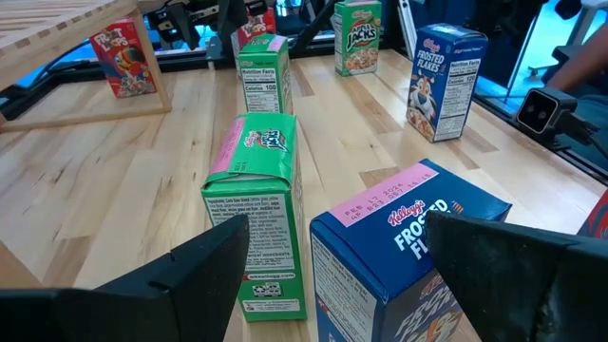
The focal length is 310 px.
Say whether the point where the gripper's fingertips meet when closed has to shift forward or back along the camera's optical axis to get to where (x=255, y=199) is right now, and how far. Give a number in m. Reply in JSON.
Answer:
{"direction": "forward", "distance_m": 0.038}

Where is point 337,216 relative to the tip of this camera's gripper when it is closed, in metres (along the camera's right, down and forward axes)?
(0.002, -0.002, 0.010)

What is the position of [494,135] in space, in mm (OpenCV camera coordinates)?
(244, -49, 397)

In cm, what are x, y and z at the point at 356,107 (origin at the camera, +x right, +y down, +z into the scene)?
(7.9, -10.4, 48.8)

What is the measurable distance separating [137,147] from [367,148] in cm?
30.9

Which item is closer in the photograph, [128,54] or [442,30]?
[442,30]

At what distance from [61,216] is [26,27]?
182 millimetres

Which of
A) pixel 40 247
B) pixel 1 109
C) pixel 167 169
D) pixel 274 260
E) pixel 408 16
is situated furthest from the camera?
pixel 408 16

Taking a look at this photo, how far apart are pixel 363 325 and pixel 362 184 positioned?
22.9 centimetres

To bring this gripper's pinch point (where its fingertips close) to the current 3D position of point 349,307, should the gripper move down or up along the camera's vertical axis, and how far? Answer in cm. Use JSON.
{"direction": "down", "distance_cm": 3.1}

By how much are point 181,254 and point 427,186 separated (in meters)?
0.100

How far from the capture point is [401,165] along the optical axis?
0.356 m

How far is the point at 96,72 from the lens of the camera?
648 millimetres

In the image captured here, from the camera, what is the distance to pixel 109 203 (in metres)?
0.325

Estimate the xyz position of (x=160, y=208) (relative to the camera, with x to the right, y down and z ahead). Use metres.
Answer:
(-0.151, 0.036, 0.315)

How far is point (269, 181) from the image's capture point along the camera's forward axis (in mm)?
146

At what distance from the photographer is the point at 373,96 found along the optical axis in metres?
0.519

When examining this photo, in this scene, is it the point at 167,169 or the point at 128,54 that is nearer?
the point at 167,169

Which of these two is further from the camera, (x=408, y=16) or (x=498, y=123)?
(x=408, y=16)

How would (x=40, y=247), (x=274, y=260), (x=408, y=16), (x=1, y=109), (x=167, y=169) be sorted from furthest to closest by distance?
(x=408, y=16) > (x=1, y=109) > (x=167, y=169) > (x=40, y=247) > (x=274, y=260)

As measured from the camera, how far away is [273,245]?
16.6 cm

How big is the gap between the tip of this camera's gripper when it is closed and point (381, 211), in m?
0.022

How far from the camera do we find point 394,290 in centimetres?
9.5

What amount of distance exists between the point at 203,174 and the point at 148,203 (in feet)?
0.221

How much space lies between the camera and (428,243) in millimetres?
103

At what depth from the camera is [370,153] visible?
0.379 metres

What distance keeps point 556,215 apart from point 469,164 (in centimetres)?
9.5
